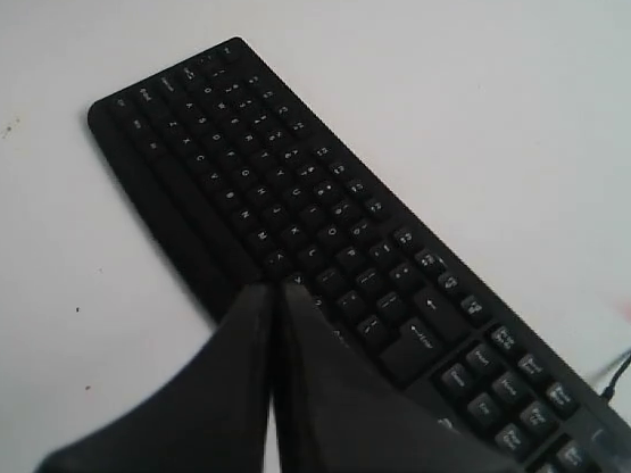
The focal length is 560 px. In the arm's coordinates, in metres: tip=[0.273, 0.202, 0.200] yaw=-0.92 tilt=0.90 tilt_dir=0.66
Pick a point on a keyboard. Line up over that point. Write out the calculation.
Keyboard: at (248, 191)
Where the gripper would land: (261, 467)
Error right in the picture ≈ -0.011 m
Error up in the picture ≈ 0.165 m
Picture right, in the arm's axes = (cos(yaw), sin(yaw)) = (cos(-0.92), sin(-0.92)) = (0.606, -0.796)
Picture up, in the arm's axes = (-sin(yaw), cos(yaw)) = (0.796, 0.606)
Move = error right × picture right + error up × picture up = -0.011 × (0.606, -0.796) + 0.165 × (0.796, 0.606) = (0.125, 0.109) m
New position = tip + move = (0.273, 0.202) + (0.125, 0.109) = (0.398, 0.311) m
Length of the move = √(0.125² + 0.109²) = 0.166 m
Already lined up (within 0.02 m)? 0.166 ≥ 0.02, so no
